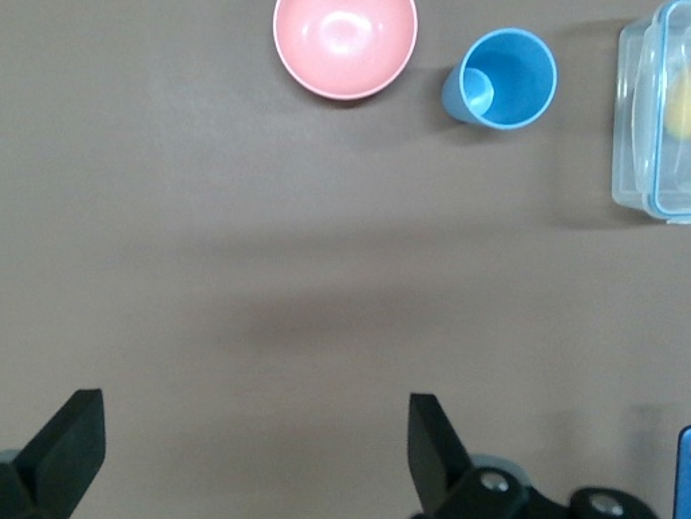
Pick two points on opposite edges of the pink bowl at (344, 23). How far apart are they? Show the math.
Real size: about 13.6 cm
Edges: (272, 25), (418, 25)
Size in the image = 418 - 272 = 146 px
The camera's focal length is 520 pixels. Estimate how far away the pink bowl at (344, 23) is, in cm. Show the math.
Depth = focal length * real size / size in the image = 520 * 13.6 / 146 = 48.4 cm
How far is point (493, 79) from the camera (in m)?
0.525
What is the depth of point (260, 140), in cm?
54.7
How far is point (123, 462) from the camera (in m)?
0.583
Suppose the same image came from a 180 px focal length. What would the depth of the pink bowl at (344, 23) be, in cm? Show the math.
Depth = focal length * real size / size in the image = 180 * 13.6 / 146 = 16.8 cm
